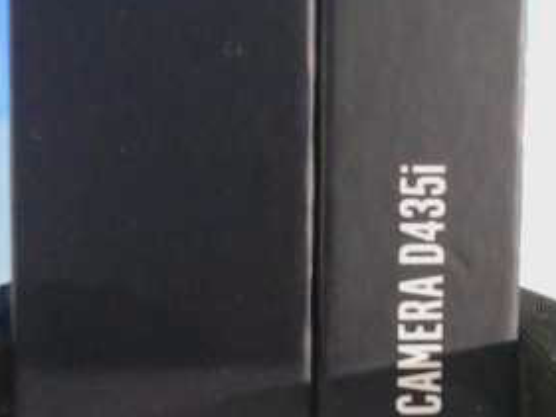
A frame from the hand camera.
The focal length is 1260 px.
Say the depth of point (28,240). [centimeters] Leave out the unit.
12.7
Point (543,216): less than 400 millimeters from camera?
Yes.
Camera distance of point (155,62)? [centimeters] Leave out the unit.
12.7
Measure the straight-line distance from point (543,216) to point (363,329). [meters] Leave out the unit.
0.162
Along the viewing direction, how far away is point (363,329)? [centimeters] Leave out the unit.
13.1
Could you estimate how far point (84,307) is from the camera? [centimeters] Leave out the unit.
12.8
